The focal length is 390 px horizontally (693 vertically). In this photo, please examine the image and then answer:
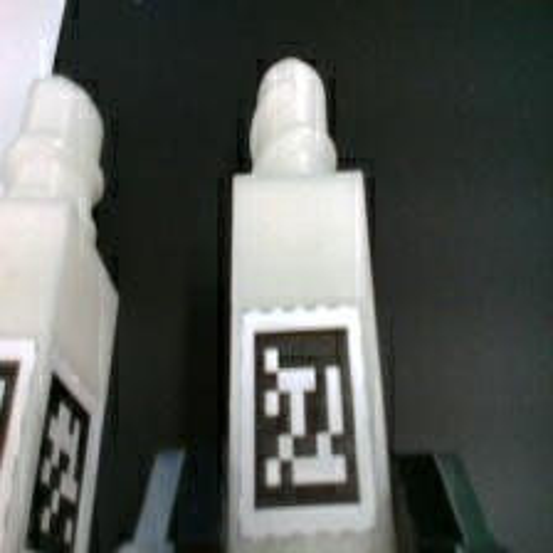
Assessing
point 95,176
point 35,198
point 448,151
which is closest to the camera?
point 35,198

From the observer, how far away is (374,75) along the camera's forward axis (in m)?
0.140

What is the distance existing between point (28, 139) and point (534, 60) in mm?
166

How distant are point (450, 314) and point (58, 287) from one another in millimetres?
103

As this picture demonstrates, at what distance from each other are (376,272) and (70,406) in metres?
0.084

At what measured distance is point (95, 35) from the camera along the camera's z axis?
14.3 centimetres

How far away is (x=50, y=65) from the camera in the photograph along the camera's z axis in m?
0.137

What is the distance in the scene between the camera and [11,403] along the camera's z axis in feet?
0.243

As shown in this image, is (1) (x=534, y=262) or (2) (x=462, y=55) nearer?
(1) (x=534, y=262)

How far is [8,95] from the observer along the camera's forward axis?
133 mm

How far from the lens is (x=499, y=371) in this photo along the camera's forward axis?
112mm

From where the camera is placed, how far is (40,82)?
4.24 inches

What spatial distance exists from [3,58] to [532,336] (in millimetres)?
181

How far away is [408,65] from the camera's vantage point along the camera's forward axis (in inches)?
5.59

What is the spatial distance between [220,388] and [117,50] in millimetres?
83

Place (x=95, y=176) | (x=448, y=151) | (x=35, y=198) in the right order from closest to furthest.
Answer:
1. (x=35, y=198)
2. (x=95, y=176)
3. (x=448, y=151)

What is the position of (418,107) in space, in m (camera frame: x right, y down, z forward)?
(0.048, -0.032, 0.137)

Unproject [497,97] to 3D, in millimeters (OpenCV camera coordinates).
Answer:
(77, -35, 139)

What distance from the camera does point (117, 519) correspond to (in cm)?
9.9

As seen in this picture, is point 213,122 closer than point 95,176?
No

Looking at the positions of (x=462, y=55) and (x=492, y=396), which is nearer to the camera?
(x=492, y=396)

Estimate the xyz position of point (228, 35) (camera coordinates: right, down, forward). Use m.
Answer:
(-0.019, -0.049, 0.144)

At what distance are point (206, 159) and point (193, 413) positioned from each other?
0.048 meters
